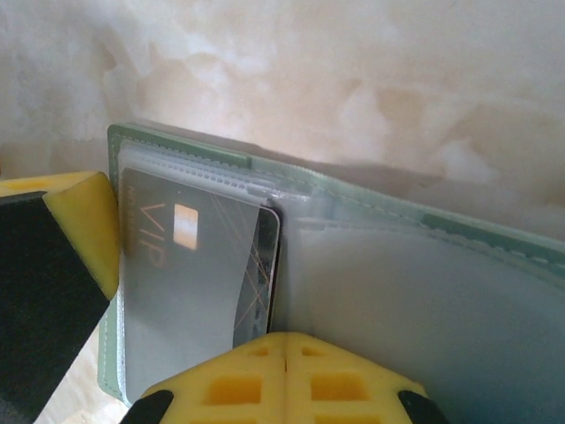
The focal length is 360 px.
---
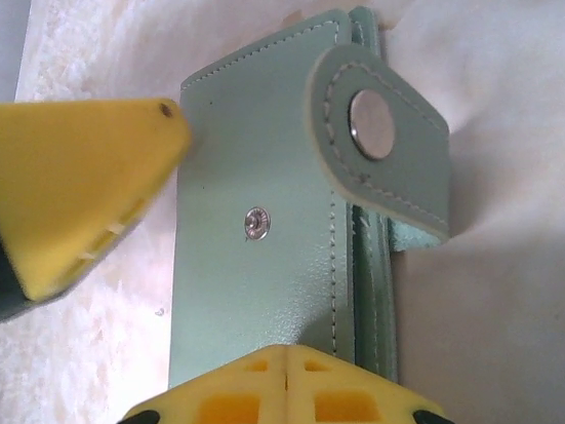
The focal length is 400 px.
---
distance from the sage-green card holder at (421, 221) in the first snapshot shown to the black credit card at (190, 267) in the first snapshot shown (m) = 0.065
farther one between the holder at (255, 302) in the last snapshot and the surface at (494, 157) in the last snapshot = holder at (255, 302) in the last snapshot
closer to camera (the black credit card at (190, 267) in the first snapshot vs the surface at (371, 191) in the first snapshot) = surface at (371, 191) in the first snapshot
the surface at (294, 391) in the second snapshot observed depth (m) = 0.070
